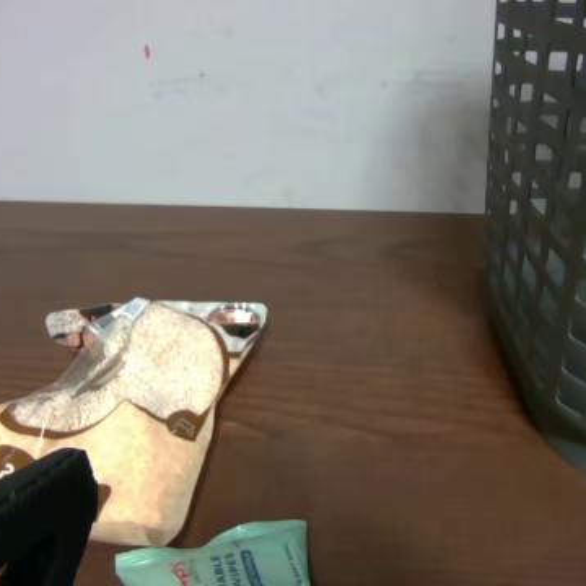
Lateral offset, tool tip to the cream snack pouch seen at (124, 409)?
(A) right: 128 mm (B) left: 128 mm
B
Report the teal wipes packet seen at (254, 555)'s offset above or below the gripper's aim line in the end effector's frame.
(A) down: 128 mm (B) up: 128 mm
A
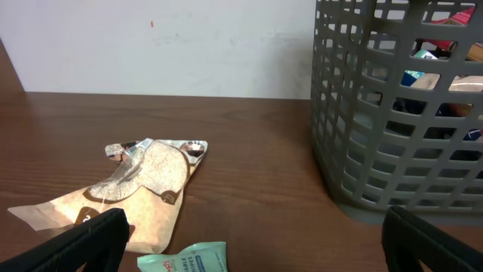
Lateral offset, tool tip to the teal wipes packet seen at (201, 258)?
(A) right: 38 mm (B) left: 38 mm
B
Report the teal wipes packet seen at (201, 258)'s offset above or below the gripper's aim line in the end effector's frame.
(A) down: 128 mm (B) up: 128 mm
A
